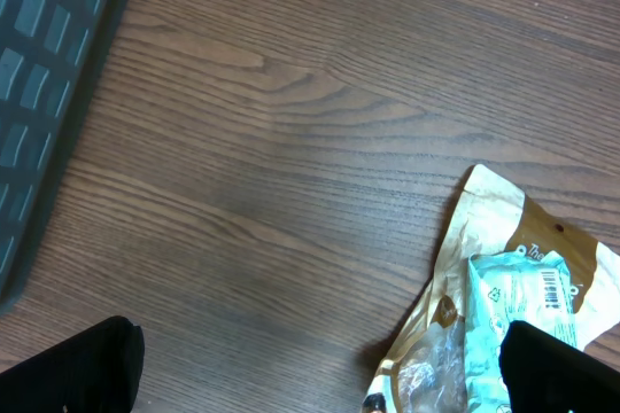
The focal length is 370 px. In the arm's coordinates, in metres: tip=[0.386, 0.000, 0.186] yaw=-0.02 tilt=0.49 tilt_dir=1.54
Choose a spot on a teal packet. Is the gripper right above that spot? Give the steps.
Teal packet: pixel (518, 286)
Where the gripper would land: (313, 259)
Gap right in the image ≈ 0.132 m
Gap up in the image ≈ -0.011 m
Image right, in the arm's axes = (cos(yaw), sin(yaw)) = (cos(-0.02), sin(-0.02)) = (1.000, -0.020)
Image up, in the arm's axes = (-sin(yaw), cos(yaw)) = (0.020, 1.000)
Move = gap right * image right + gap up * image up = 0.132 * (1.000, -0.020) + (-0.011) * (0.020, 1.000) = (0.132, -0.014) m
Target = tip + move = (0.386, 0.000) + (0.132, -0.014) = (0.518, -0.014) m
Distance to move = sqrt(0.132^2 + (-0.014)^2) = 0.133 m
Lined up (within 0.02 m)? 0.133 >= 0.02, so no
